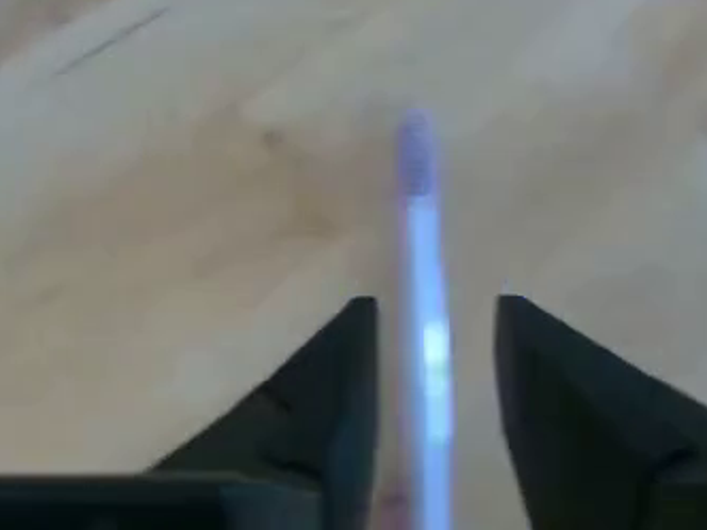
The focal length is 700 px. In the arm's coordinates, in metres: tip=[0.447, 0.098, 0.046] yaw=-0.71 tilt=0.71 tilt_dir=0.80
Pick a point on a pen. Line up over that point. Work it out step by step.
Pen: at (422, 262)
Where the gripper would land: (419, 376)
Offset right in the picture ≈ 0.001 m
Offset up in the picture ≈ 0.027 m
Picture right, in the arm's axes = (cos(yaw), sin(yaw)) = (cos(-0.71), sin(-0.71)) = (0.758, -0.652)
Picture up, in the arm's axes = (-sin(yaw), cos(yaw)) = (0.652, 0.758)
Move = offset right * picture right + offset up * picture up = 0.001 * (0.758, -0.652) + 0.027 * (0.652, 0.758) = (0.018, 0.020) m
Target = tip + move = (0.447, 0.098) + (0.018, 0.020) = (0.465, 0.118) m
Length of the move = sqrt(0.018^2 + 0.020^2) = 0.027 m
Lined up to begin with (within 0.02 m)? 0.027 >= 0.02, so no
